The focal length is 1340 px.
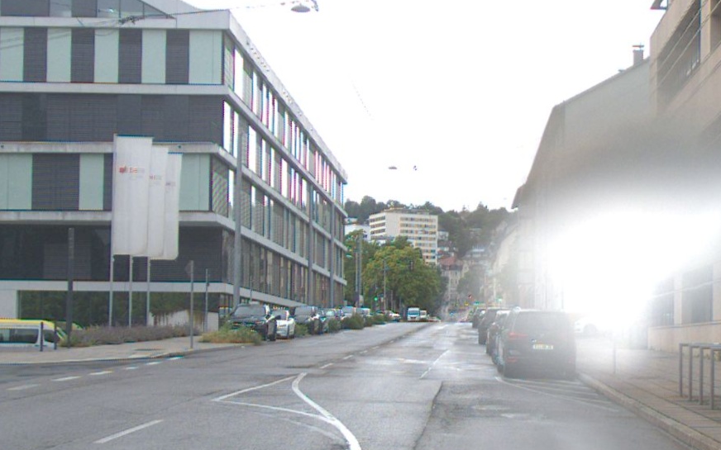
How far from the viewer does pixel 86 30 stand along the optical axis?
260ft

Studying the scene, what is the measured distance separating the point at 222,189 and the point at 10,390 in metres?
51.5

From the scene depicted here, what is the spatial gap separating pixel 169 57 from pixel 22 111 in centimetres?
883

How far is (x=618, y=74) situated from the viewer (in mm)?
76469

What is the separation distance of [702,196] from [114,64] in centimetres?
4485

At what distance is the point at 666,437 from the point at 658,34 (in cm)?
3969

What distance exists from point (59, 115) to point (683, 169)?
141ft

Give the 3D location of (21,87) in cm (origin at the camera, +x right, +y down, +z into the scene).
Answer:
(-1918, -744, 7931)

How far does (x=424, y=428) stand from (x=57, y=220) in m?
61.5

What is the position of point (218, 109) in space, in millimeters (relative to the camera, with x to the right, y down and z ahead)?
(-8066, -6305, 78593)

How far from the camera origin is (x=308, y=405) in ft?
68.2

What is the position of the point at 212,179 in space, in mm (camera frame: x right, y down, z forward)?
(-8063, -2367, 75347)

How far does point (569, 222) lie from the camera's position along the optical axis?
76.2m

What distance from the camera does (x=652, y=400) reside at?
836 inches

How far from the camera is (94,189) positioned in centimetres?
7631

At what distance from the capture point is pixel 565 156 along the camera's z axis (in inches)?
3012

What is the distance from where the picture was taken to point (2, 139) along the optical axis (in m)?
79.4

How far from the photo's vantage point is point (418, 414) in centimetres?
1959
